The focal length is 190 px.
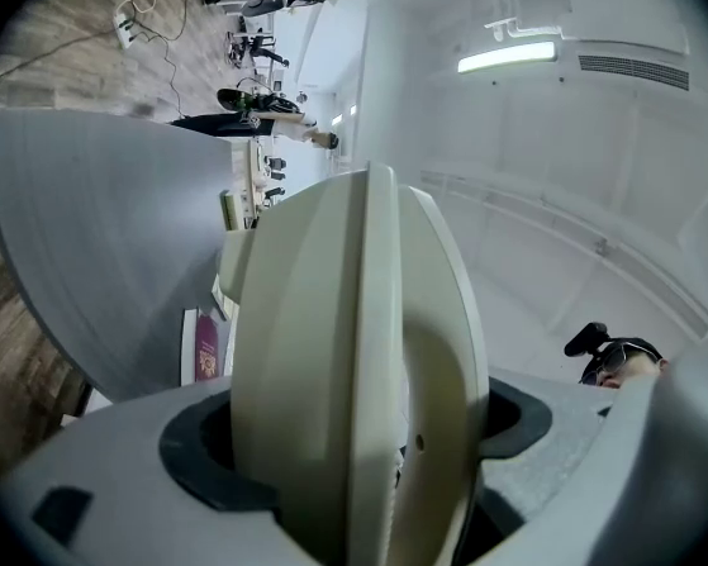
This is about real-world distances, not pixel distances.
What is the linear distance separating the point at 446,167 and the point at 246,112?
275.1cm

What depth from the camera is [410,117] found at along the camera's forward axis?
238.0cm

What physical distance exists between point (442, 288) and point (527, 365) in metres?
3.301

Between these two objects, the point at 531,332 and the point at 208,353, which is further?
the point at 531,332

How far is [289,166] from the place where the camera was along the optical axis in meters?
6.369

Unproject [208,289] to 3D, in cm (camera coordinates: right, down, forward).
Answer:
(-54.8, 2.8, 62.6)

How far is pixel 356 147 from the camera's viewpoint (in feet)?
8.302

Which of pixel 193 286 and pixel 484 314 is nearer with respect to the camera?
pixel 193 286

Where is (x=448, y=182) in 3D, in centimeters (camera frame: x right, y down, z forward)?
(147.8, -155.7, 257.4)

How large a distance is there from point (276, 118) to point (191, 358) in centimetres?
200.8

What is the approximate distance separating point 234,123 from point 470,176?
2860 mm

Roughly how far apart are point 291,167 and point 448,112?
6.040 meters

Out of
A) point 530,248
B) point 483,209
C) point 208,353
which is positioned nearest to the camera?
point 208,353

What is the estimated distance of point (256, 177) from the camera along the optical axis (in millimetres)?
1909

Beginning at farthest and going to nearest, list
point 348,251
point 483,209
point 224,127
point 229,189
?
1. point 483,209
2. point 224,127
3. point 229,189
4. point 348,251

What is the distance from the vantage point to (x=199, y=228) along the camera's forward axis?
58.1 centimetres

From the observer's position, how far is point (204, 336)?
0.463 metres

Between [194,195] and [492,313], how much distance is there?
337.9cm

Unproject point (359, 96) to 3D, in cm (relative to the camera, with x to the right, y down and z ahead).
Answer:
(5.7, -273.3, 211.4)

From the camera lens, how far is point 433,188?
2910 millimetres

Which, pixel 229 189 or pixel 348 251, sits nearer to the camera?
pixel 348 251

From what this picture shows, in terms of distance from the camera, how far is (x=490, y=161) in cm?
184.8

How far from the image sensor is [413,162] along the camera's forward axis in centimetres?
285.8
